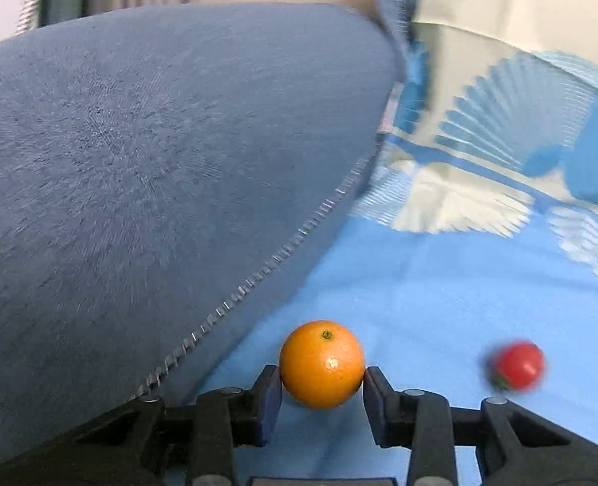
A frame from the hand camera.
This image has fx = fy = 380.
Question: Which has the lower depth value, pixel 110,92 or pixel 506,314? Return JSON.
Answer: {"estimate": "pixel 110,92"}

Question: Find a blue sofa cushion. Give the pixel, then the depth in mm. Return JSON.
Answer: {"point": [133, 174], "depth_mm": 122}

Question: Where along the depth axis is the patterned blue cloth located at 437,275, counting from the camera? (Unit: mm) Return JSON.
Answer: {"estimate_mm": 240}

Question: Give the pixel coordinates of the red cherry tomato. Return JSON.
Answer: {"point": [518, 366]}

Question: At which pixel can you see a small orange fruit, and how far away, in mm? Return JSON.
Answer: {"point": [323, 371], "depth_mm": 137}

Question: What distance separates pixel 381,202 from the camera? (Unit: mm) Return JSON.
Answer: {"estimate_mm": 316}

